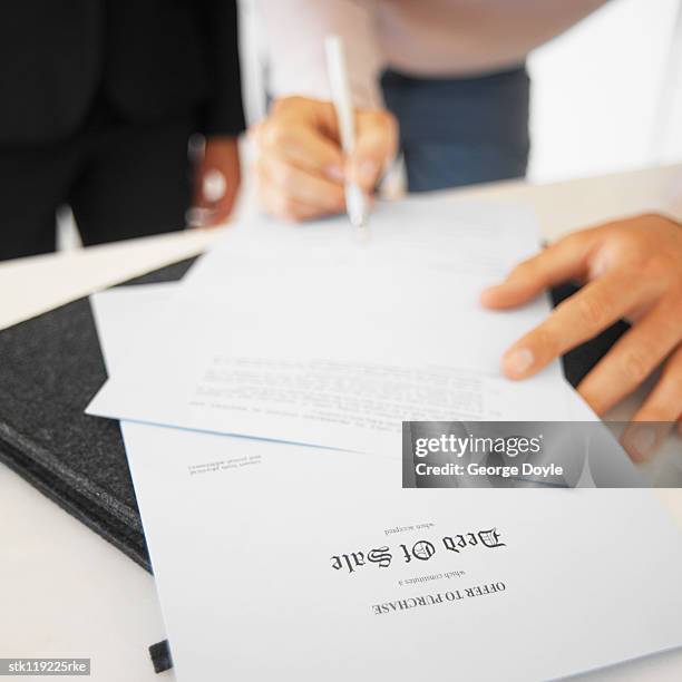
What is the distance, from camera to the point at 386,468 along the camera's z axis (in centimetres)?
38

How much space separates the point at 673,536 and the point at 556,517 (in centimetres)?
6

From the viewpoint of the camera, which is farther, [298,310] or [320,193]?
[320,193]

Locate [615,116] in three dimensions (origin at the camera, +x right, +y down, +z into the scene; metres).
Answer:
(1.00, -0.82, 2.21)

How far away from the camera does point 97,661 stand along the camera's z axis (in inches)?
12.2

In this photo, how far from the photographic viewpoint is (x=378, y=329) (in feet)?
1.64

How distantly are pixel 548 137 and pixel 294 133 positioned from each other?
6.69 feet

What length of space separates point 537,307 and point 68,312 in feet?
1.38

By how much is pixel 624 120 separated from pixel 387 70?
58.1 inches

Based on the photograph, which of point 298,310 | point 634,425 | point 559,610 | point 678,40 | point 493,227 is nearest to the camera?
point 559,610

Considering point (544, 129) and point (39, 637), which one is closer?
point (39, 637)

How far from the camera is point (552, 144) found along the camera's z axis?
245cm

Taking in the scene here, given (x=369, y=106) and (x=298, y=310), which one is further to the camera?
(x=369, y=106)

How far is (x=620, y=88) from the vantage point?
85.0 inches

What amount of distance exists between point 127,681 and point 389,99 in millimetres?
1056

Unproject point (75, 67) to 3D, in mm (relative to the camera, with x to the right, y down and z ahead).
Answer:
(-423, -435, 969)

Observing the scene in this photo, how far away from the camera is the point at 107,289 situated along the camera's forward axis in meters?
0.60

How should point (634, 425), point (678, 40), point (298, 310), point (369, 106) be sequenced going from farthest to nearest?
point (678, 40) > point (369, 106) > point (298, 310) > point (634, 425)

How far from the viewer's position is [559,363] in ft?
1.54

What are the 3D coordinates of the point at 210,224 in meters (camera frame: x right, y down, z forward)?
(-0.30, -0.27, 1.41)

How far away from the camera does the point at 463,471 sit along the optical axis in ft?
1.23

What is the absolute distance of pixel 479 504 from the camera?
356 mm

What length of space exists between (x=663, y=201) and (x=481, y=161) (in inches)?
16.3
